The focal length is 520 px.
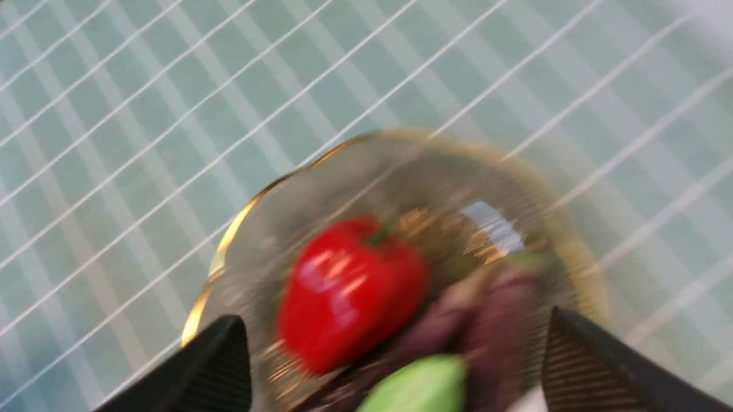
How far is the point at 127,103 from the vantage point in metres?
0.447

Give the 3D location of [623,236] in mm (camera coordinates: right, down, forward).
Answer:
(161, 14, 341)

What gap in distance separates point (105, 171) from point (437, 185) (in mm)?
280

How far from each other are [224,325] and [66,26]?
0.492 meters

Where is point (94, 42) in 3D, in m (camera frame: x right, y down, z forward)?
(-0.256, -0.156, 0.471)

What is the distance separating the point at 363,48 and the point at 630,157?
0.212 meters

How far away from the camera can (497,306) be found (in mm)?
300

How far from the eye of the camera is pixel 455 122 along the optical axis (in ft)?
1.243

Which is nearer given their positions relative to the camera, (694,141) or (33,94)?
(694,141)

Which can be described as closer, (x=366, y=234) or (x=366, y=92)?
(x=366, y=234)

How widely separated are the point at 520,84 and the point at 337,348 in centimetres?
22.6

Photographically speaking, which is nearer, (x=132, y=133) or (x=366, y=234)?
(x=366, y=234)

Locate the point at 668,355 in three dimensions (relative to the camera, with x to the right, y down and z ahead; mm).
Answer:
(178, 86, 320)

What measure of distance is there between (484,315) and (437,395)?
0.171 feet

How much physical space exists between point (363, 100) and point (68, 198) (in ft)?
0.856

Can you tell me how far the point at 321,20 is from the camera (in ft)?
1.392

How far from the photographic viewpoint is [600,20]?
1.215ft

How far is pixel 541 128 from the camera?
36.5 centimetres

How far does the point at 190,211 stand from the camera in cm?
41.1

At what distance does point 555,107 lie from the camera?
36.6 cm

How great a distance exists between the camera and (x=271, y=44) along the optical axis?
1.411ft
